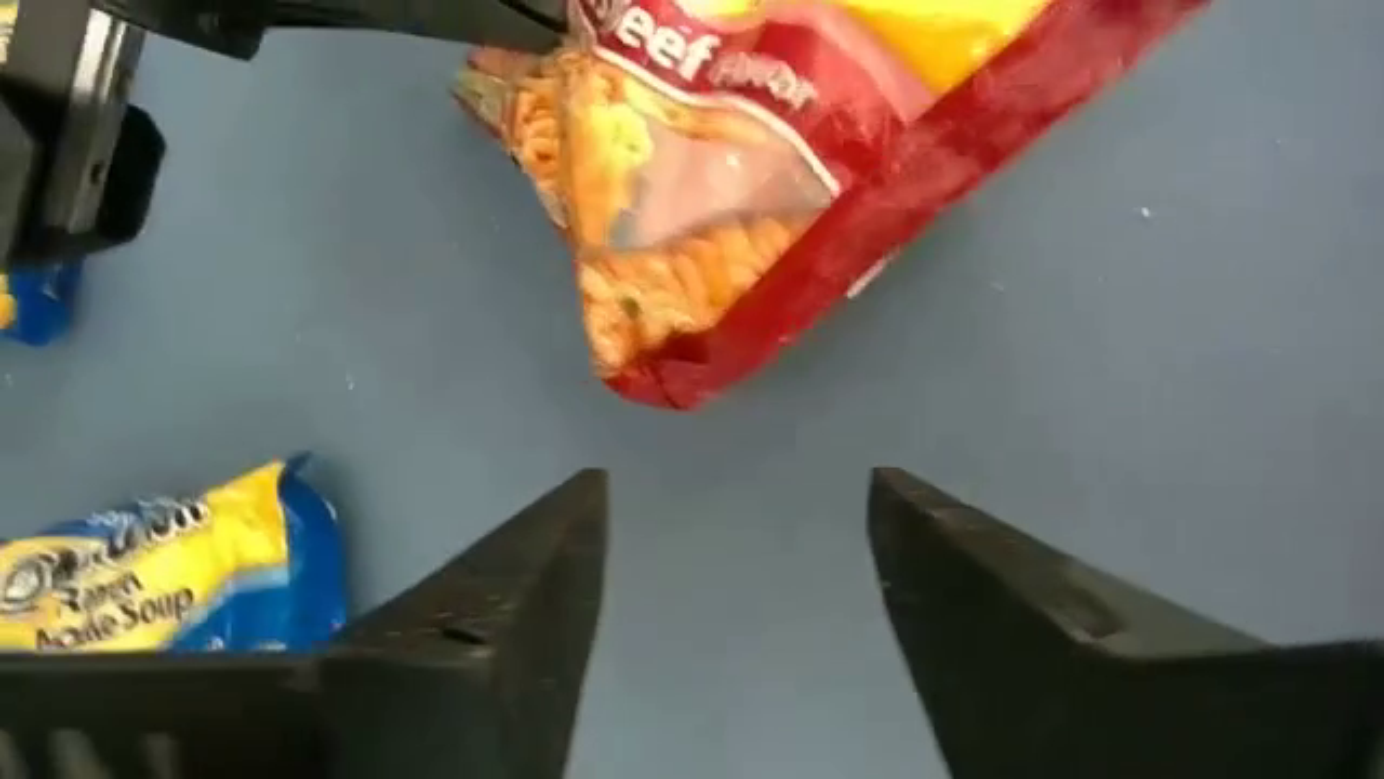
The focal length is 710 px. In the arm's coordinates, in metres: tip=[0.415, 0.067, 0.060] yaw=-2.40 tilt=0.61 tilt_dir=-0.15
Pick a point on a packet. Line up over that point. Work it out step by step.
Packet: at (766, 130)
Going straight down, the gripper lands at: (836, 494)
Offset right in the image ~ -0.001 m
Offset up in the image ~ 0.066 m
Image right, in the arm's axes = (cos(yaw), sin(yaw)) = (cos(-2.40), sin(-2.40)) = (-0.737, -0.675)
Image up, in the arm's axes = (-sin(yaw), cos(yaw)) = (0.675, -0.737)
Move = offset right * image right + offset up * image up = -0.001 * (-0.737, -0.675) + 0.066 * (0.675, -0.737) = (0.045, -0.048) m
Target = tip + move = (0.415, 0.067) + (0.045, -0.048) = (0.460, 0.019) m
Distance to move = sqrt(0.045**2 + (-0.048)**2) = 0.066 m
Lined up to begin with (within 0.02 m)? 0.066 >= 0.02, so no
